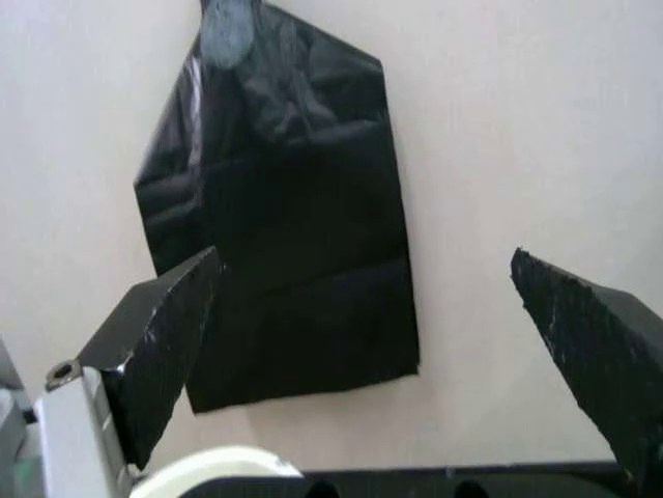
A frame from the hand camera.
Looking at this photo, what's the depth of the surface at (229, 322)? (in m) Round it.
Around 0.43 m
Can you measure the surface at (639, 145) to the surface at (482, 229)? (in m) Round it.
Around 0.16 m
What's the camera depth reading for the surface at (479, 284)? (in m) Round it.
Around 0.42 m
